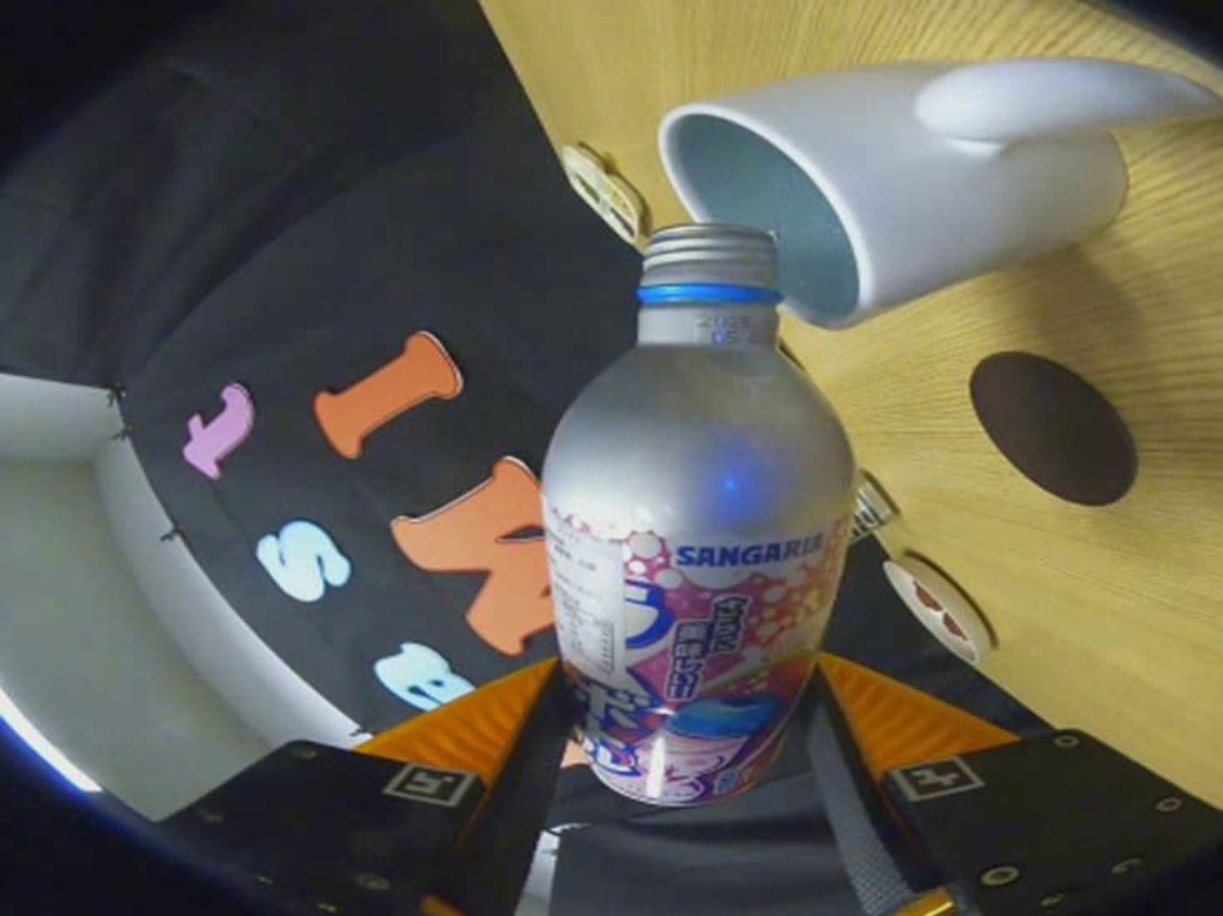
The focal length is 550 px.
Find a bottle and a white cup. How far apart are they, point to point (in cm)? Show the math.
Bottle: pixel (697, 517), depth ≈ 8.8 cm
White cup: pixel (903, 184), depth ≈ 7.3 cm
Offset in the image plane ≈ 7.2 cm
Depth offset = 8.8 - 7.3 = 1.5 cm
Straight-line distance = √(offset in the image plane² + depth offset²) = √(7.2² + 1.5²) = 7.4 cm
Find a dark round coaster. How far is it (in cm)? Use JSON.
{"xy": [1055, 428], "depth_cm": 19.6}
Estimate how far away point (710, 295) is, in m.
0.095
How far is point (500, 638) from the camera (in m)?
0.972
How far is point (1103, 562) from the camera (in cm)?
21.7
